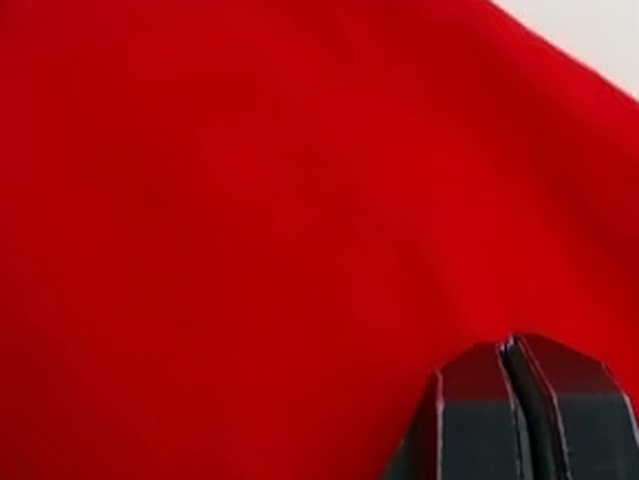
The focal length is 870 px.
> Give the depth of pixel column 325, row 47 relative to the camera. In cm, please. Round it. Reply in plain English.
Roughly 13 centimetres from the viewpoint.
> At what distance from the camera does pixel column 331, row 188 appear (cm)? Round it. Reply in plain English.
The camera is 11 centimetres from pixel column 331, row 188.
> Give me the depth of pixel column 461, row 375. In cm, please. Round it. Reply in plain English.
Estimated at 8 centimetres.
> How far away does pixel column 336, row 9 sit from the point where this was shot (cm)? Round it. Reply in plain English.
The camera is 14 centimetres from pixel column 336, row 9.
